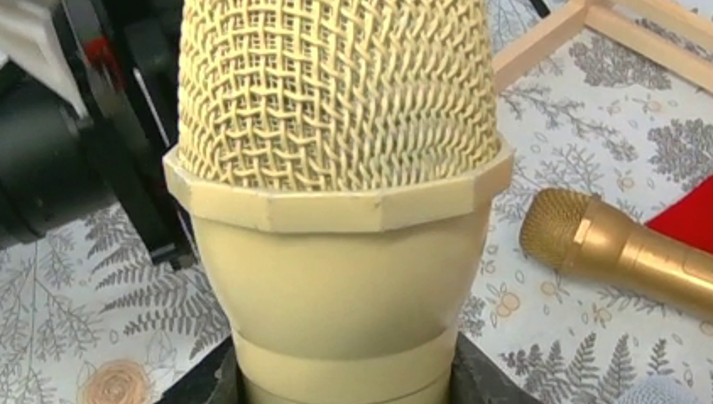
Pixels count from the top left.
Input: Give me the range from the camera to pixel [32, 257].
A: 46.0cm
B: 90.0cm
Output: A
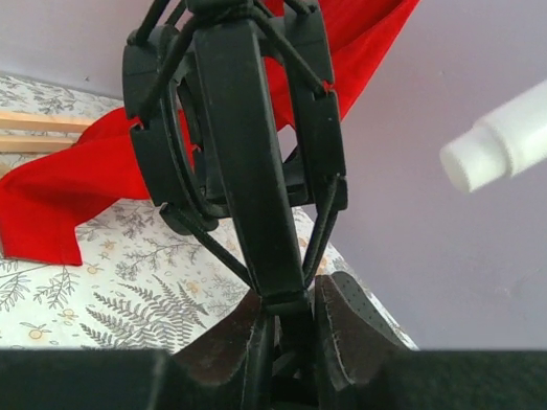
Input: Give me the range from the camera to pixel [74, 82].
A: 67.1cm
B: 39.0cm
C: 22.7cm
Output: A
